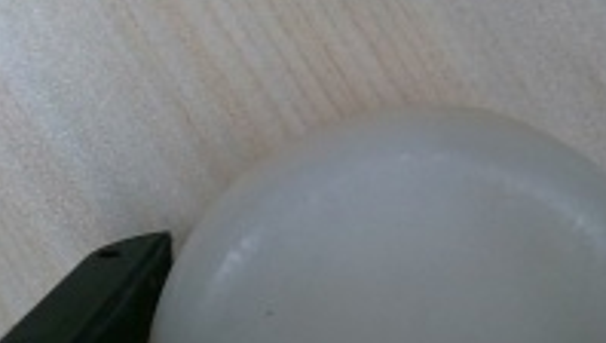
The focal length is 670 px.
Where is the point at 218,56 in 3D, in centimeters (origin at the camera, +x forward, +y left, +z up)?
(10.2, 1.2, 1.7)

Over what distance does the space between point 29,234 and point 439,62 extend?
0.07 meters

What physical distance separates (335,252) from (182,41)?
0.05 meters

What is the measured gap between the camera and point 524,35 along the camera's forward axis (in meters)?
0.10

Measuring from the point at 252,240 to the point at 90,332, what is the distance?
0.02 m

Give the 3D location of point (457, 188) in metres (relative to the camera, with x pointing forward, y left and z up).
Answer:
(0.069, -0.016, -0.002)

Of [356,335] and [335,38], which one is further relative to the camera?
[335,38]

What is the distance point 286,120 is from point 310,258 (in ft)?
0.12

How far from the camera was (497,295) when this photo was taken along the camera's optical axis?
2.68 inches

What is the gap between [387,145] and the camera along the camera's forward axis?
0.236 ft

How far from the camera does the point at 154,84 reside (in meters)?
0.10

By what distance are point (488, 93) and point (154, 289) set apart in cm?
5.7

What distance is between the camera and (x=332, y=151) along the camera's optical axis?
0.07 metres

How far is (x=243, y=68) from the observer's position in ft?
0.34

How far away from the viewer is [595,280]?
0.222ft

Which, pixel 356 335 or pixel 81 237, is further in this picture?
pixel 81 237

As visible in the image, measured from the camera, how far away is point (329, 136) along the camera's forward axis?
0.08 metres

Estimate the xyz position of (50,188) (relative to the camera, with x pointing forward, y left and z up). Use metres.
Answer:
(0.105, 0.039, -0.003)

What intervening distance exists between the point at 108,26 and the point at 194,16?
0.042ft

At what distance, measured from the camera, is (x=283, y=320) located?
0.229 ft

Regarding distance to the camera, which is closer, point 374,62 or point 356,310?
point 356,310
